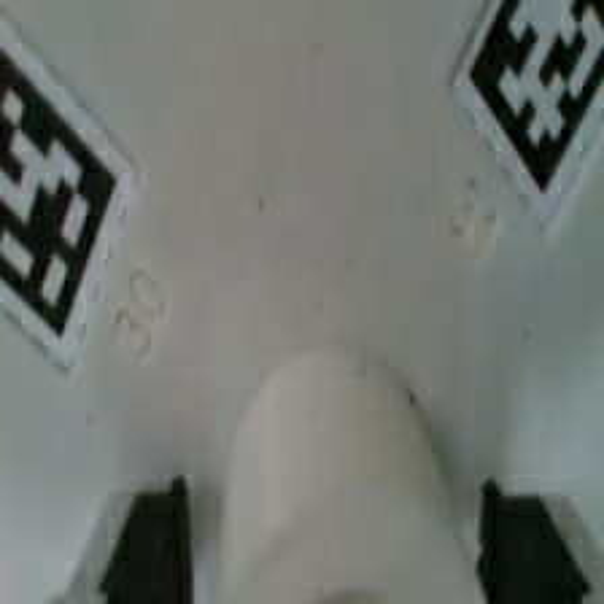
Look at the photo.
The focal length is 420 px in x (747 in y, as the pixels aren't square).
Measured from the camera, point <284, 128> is 7.3 cm away.
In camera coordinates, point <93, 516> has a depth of 8.5 cm.
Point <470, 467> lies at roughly 8.9 cm from the camera.
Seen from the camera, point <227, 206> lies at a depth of 7.5 cm.
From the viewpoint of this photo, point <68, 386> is 7.9 cm away.
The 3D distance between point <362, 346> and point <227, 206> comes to 2.9 cm.
